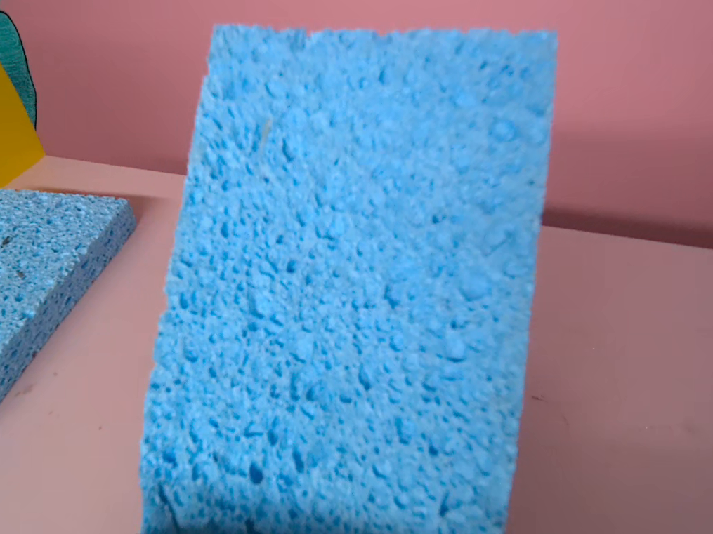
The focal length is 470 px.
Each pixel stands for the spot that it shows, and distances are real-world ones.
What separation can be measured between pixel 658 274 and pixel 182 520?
0.612ft

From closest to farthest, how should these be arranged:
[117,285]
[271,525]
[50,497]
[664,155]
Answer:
[271,525] < [50,497] < [117,285] < [664,155]

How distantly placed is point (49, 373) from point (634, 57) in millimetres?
403

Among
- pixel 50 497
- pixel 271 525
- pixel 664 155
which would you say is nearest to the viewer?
pixel 271 525

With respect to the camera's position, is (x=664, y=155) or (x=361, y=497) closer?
(x=361, y=497)

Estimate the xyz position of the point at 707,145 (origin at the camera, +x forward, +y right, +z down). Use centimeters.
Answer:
(38.2, 25.3, -8.2)

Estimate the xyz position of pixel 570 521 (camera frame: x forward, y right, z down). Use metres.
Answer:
(0.125, 0.055, 0.062)

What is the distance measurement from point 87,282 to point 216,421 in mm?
137

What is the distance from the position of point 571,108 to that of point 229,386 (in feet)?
1.253

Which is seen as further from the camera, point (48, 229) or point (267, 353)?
point (48, 229)

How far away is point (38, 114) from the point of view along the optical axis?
1.772 feet

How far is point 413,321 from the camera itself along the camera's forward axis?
0.087 m

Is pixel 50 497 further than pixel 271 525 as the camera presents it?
Yes

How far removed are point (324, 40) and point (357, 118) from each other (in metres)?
0.018

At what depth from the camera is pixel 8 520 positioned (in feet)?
0.398

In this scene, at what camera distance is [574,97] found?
1.267ft

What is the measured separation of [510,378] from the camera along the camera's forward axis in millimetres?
84

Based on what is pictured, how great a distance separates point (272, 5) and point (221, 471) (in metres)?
0.403

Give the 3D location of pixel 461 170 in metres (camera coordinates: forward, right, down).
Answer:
(0.090, 0.019, -0.016)

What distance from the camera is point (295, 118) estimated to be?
0.096m

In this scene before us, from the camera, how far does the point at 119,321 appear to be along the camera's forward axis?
0.176 meters

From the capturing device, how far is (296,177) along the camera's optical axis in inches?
3.70

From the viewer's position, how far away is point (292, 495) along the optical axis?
0.267 ft
